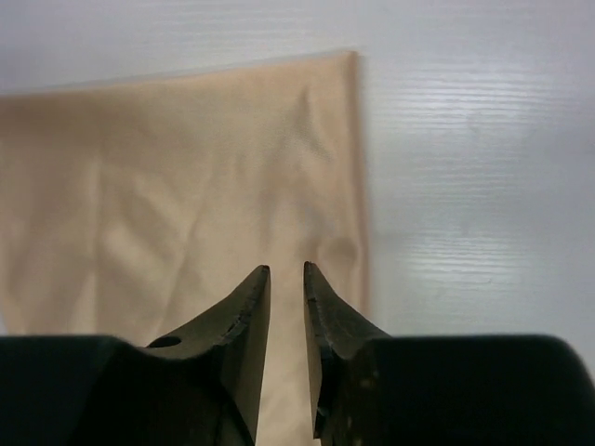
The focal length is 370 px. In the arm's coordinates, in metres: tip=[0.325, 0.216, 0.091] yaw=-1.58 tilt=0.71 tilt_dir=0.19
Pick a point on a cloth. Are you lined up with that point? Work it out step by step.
Cloth: pixel (147, 190)
Where the gripper would land if lowered straight down: (307, 240)
Error right in the image ≈ -0.094 m
Error up in the image ≈ 0.028 m
Image right, in the arm's axes = (cos(yaw), sin(yaw)) = (cos(-1.58), sin(-1.58)) = (-0.009, -1.000)
Image up, in the arm's axes = (-sin(yaw), cos(yaw)) = (1.000, -0.009)
Move = error right × image right + error up × image up = -0.094 × (-0.009, -1.000) + 0.028 × (1.000, -0.009) = (0.029, 0.094) m
New position = tip + move = (0.325, 0.216) + (0.029, 0.094) = (0.354, 0.310) m
Length of the move = √(0.029² + 0.094²) = 0.098 m
Lined up (within 0.02 m)? 0.098 ≥ 0.02, so no
